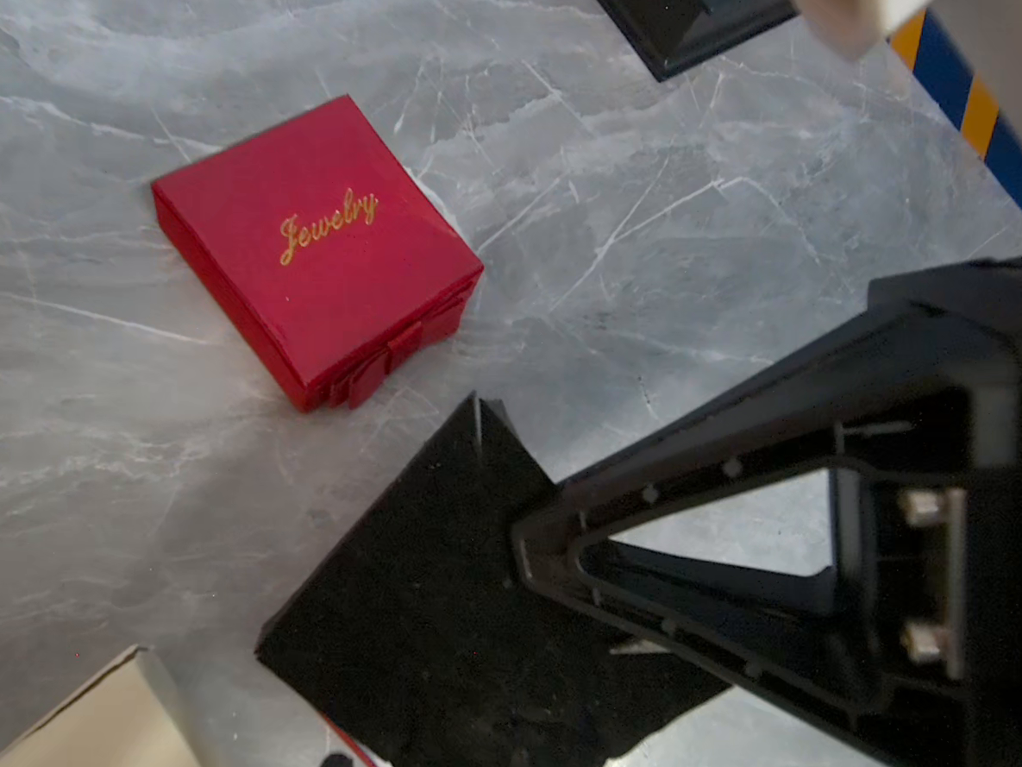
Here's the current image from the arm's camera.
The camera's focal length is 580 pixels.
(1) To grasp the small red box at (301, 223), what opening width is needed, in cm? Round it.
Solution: Approximately 8 centimeters.
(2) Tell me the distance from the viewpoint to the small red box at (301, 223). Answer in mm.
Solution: Approximately 204 millimeters.
